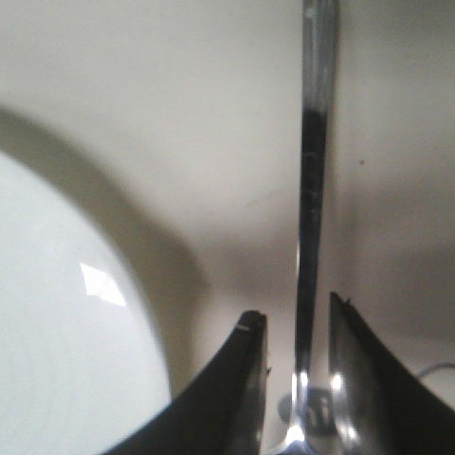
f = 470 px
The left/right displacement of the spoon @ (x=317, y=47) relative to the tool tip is 0.4 cm right.
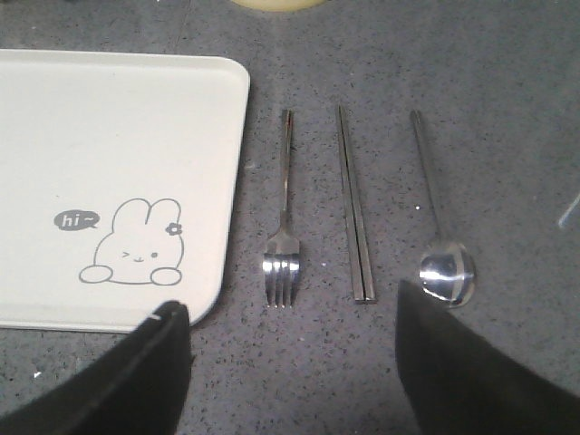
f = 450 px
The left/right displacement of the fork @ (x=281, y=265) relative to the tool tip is 0.8 cm left.
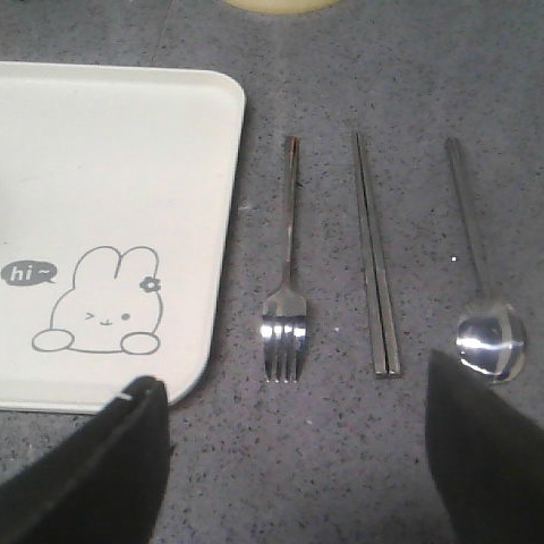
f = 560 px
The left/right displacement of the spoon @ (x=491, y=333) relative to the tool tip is 10.5 cm right.
